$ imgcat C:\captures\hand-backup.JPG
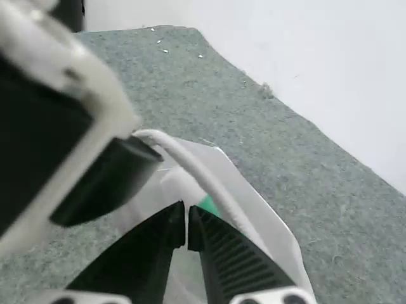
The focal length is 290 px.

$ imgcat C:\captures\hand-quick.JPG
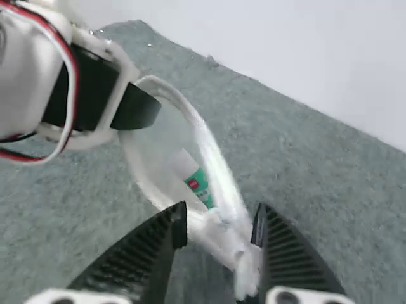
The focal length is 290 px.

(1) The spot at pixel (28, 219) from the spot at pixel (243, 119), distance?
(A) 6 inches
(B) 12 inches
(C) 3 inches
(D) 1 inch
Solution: B
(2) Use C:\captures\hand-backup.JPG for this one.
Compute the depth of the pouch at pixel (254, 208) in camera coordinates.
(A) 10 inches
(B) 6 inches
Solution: A
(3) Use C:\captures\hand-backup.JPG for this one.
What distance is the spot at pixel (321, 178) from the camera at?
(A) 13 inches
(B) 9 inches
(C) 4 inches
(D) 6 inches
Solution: A
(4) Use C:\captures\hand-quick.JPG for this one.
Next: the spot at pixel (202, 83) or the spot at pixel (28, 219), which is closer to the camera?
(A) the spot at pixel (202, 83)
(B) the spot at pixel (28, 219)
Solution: B
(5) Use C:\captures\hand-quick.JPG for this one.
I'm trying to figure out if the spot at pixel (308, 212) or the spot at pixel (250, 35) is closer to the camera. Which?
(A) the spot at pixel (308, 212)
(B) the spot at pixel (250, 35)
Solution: A
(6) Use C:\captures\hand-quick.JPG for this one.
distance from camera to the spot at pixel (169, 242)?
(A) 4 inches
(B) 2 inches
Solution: A
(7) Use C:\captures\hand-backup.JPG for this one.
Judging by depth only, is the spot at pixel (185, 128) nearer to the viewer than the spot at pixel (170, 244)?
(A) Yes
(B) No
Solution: B
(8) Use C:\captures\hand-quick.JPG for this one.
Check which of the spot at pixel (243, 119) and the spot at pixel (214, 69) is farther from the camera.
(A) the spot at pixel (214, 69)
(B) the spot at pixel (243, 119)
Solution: A
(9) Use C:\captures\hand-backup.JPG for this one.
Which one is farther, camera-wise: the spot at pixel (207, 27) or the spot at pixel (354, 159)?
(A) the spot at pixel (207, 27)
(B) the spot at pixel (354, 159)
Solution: A
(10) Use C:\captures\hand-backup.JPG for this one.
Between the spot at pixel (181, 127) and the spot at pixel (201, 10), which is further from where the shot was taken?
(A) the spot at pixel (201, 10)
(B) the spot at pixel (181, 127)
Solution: A
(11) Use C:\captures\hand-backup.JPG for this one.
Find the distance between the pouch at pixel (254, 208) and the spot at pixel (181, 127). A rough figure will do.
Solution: 6 inches
